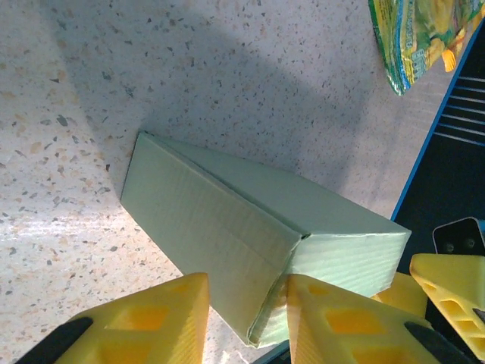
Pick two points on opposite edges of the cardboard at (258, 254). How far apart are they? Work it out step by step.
True size ~ 14.0 cm
Edge pixels: (121, 202), (367, 296)
Apparent size = sqrt((367 - 121)**2 + (296 - 202)**2) = 263 px
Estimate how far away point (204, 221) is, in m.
0.11
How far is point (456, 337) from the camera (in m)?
0.22
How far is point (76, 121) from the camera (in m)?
0.13
